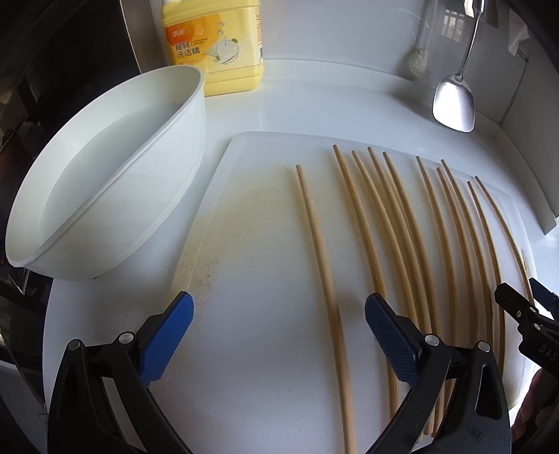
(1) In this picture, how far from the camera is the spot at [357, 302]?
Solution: 11.9 cm
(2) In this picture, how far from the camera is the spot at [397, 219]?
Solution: 14.3 cm
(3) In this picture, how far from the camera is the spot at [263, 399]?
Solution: 9.4 cm
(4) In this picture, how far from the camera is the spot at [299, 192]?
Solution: 16.0 cm
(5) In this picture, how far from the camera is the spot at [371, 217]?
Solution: 14.7 cm
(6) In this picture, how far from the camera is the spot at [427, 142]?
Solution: 21.8 cm
